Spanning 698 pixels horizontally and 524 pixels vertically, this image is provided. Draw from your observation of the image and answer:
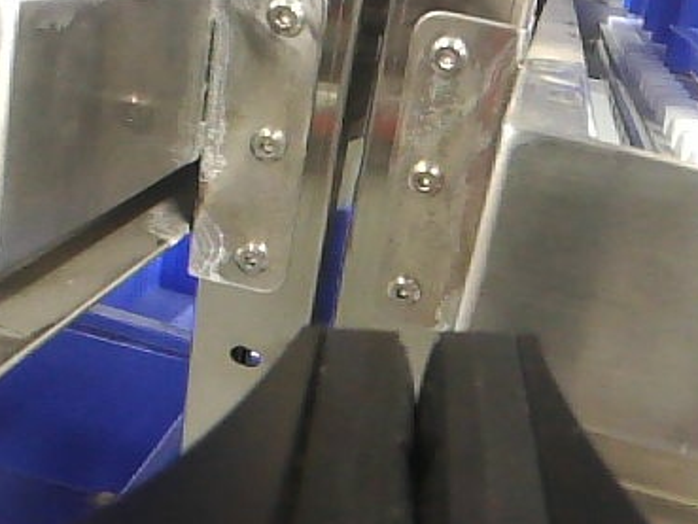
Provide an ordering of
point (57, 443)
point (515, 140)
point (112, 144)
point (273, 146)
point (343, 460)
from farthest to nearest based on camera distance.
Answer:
point (57, 443)
point (273, 146)
point (112, 144)
point (515, 140)
point (343, 460)

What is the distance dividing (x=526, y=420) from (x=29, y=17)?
0.177 meters

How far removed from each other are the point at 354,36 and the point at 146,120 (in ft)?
0.258

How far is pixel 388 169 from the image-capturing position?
34.8 cm

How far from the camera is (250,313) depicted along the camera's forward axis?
393 millimetres

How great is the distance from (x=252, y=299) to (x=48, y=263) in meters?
0.107

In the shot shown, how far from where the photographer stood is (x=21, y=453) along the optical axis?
94.0cm

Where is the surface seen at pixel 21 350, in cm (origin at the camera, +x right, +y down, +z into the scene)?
(-9.1, 2.4, 26.9)

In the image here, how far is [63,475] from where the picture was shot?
3.071 feet

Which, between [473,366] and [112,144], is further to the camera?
[112,144]

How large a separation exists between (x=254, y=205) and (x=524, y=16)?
0.126 m

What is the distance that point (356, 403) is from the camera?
0.095m

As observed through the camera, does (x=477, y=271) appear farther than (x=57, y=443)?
No

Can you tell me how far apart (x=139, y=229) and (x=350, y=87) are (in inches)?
3.63

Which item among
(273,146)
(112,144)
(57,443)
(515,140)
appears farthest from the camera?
(57,443)

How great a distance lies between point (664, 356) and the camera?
0.210 metres

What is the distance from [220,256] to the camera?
1.244ft

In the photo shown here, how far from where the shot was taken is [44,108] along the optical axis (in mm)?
236

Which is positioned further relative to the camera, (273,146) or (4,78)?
(273,146)

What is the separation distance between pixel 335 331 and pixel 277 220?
258 mm

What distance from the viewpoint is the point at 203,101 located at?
0.341 metres

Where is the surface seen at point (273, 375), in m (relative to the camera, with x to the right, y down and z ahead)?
(-0.008, 0.012, 0.101)

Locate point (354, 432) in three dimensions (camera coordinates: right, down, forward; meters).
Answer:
(0.001, 0.016, 0.091)
